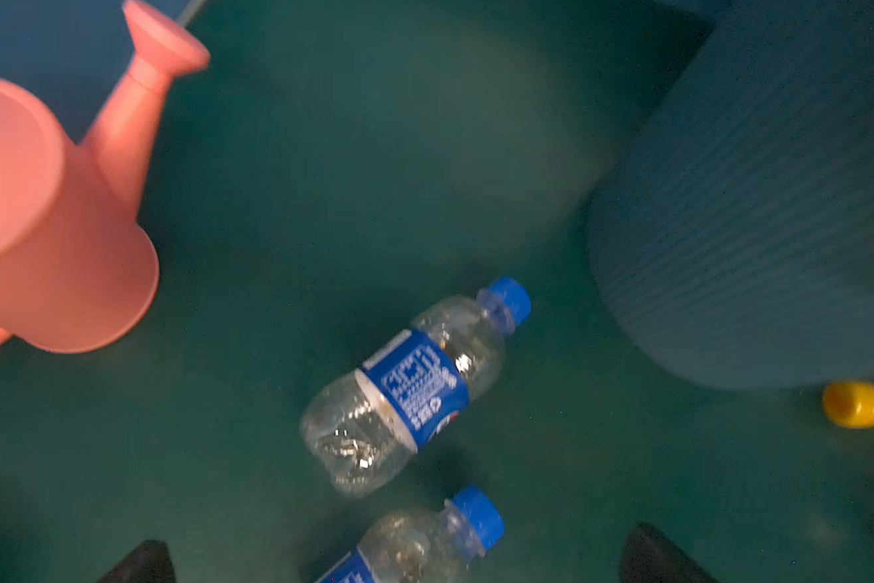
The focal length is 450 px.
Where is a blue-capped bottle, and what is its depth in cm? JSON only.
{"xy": [378, 414], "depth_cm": 23.8}
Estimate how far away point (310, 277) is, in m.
0.318
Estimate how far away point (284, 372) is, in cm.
29.5
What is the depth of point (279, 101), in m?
0.362
